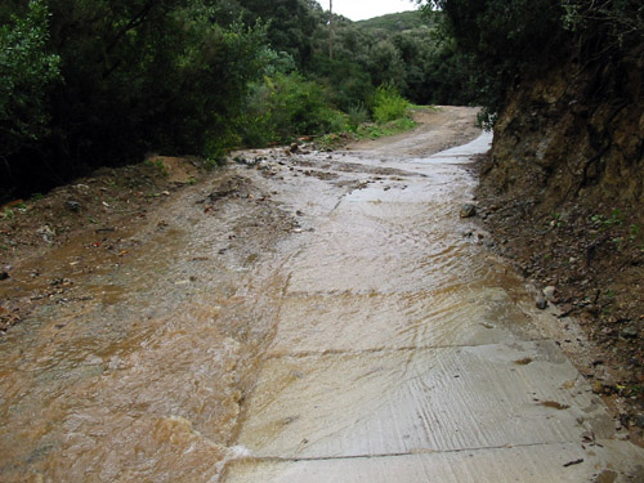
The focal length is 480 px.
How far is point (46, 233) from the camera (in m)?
5.836
